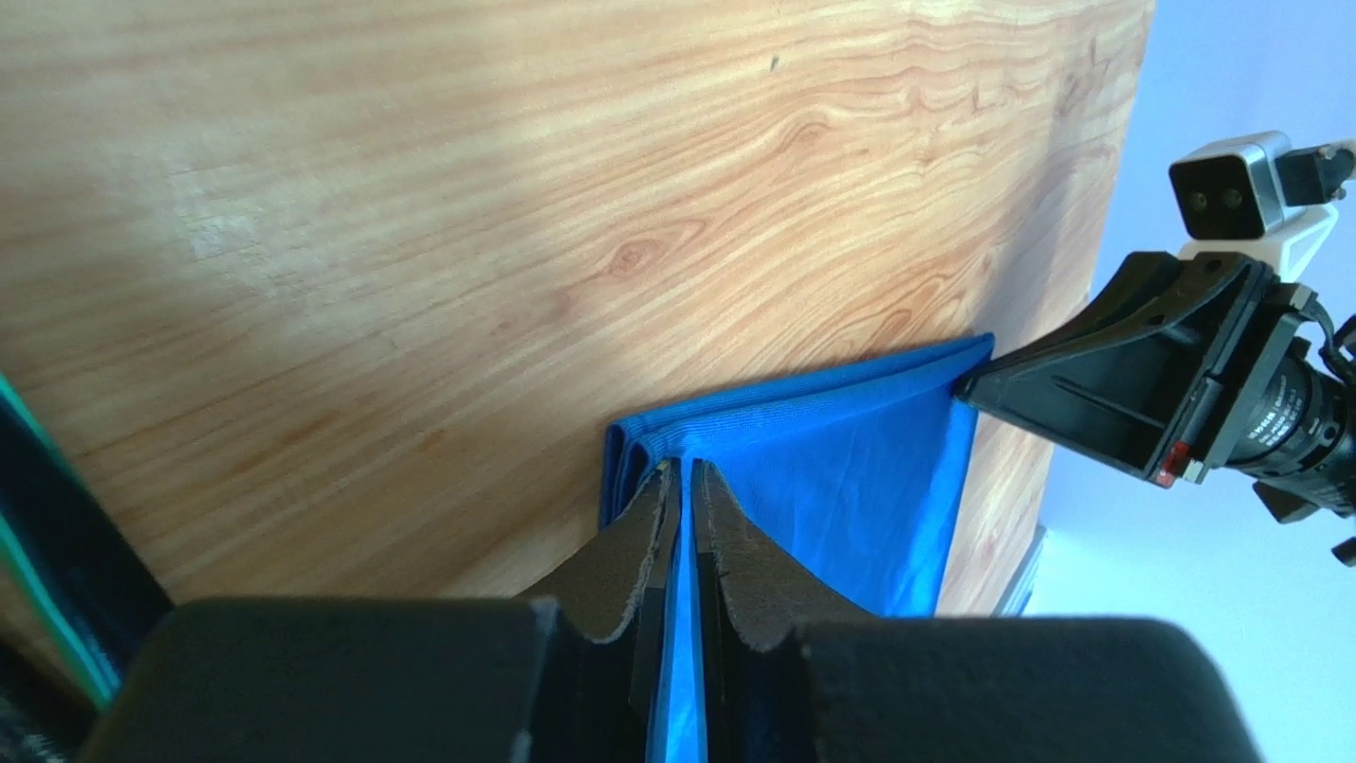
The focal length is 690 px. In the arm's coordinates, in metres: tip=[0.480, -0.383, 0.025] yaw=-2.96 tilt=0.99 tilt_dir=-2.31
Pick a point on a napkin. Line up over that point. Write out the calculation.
Napkin: pixel (859, 462)
Spot straight below the gripper: (658, 465)
Gap right in the picture ≈ 0.109 m
Gap up in the picture ≈ -0.039 m
Picture right, in the arm's axes = (cos(yaw), sin(yaw)) = (cos(-2.96), sin(-2.96)) = (-0.984, -0.181)
Picture up, in the arm's axes = (-sin(yaw), cos(yaw)) = (0.181, -0.984)
Move = gap right × picture right + gap up × picture up = 0.109 × (-0.984, -0.181) + (-0.039) × (0.181, -0.984) = (-0.114, 0.019) m
New position = tip + move = (0.480, -0.383) + (-0.114, 0.019) = (0.366, -0.364) m
Distance to move = √((-0.114)² + 0.019²) = 0.116 m
Already lined up (within 0.02 m)? 0.116 ≥ 0.02, so no
